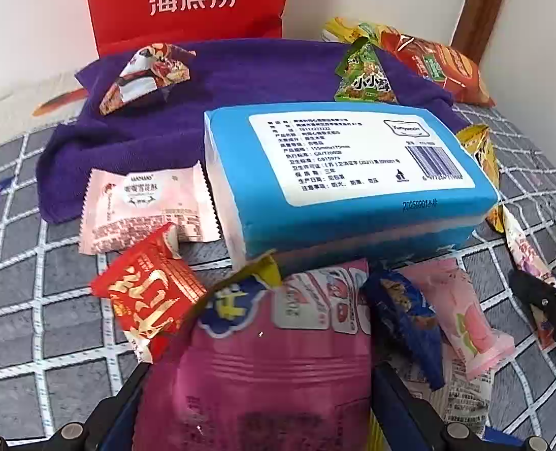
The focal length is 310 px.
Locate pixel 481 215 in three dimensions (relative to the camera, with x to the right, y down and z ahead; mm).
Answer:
(124, -12, 162)

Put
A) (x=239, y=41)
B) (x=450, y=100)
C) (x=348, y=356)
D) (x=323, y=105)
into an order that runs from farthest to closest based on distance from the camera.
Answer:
(x=239, y=41) > (x=450, y=100) > (x=323, y=105) > (x=348, y=356)

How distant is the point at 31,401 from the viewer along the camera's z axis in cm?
9.8

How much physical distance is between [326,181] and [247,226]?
40 mm

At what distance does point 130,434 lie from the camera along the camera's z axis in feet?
0.221

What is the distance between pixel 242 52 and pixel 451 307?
328mm

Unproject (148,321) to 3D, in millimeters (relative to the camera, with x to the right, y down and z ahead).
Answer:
(-55, 39, 118)

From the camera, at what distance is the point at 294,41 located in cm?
33.4

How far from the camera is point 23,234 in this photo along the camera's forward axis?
16.0 centimetres

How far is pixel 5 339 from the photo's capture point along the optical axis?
11.4 centimetres

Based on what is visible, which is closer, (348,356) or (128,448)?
(128,448)

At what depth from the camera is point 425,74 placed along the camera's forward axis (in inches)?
13.42

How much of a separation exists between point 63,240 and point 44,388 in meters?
0.091

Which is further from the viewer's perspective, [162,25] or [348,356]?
[162,25]

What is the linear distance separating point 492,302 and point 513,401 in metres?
0.068

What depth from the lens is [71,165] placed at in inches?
6.24

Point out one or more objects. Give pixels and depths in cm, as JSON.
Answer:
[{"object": "purple towel", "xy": [249, 79], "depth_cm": 30.8}, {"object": "pink packet", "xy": [145, 206], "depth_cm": 16.1}, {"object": "magenta snack bag", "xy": [269, 388], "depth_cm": 8.0}, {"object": "green packet", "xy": [364, 76], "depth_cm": 28.3}, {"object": "small snack", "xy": [145, 76], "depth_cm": 21.9}, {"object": "blue tissue pack", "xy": [346, 181], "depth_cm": 13.1}]

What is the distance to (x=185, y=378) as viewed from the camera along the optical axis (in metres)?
0.076
